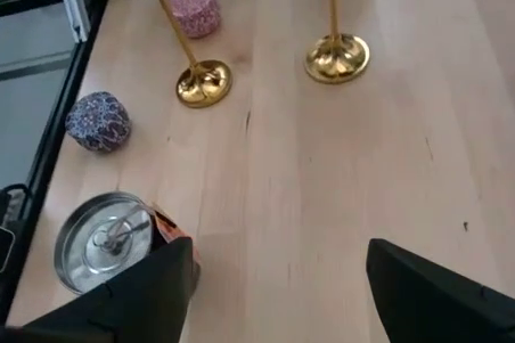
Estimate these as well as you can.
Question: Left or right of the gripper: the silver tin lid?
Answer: Looks like left.

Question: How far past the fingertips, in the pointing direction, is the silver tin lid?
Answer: About 12.7 cm along the axis.

